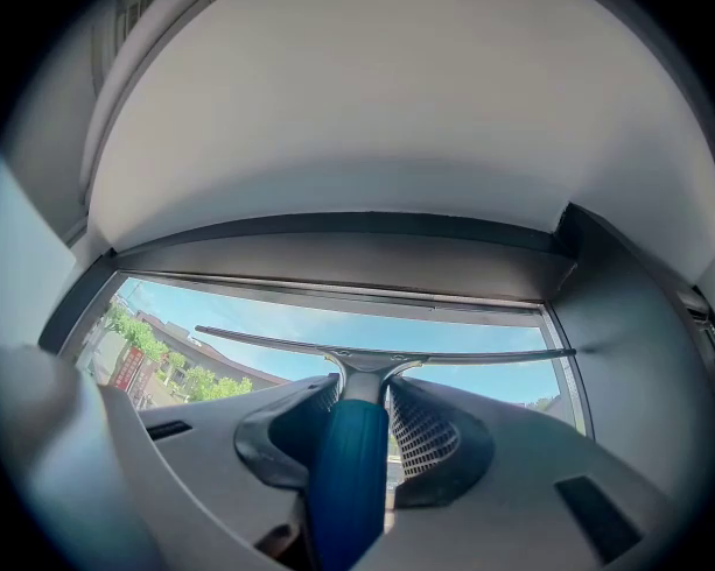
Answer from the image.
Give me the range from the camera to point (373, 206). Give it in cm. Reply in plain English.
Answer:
In this image, the depth of point (373, 206) is roughly 17.9 cm.
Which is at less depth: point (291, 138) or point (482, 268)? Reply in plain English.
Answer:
Of point (291, 138) and point (482, 268), the camera is closer to point (291, 138).
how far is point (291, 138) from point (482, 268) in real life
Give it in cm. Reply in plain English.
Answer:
Taking depth into account, point (482, 268) and point (291, 138) are 23.5 cm apart.
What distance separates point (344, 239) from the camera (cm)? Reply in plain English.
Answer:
Point (344, 239) sits 19.1 cm from the camera.
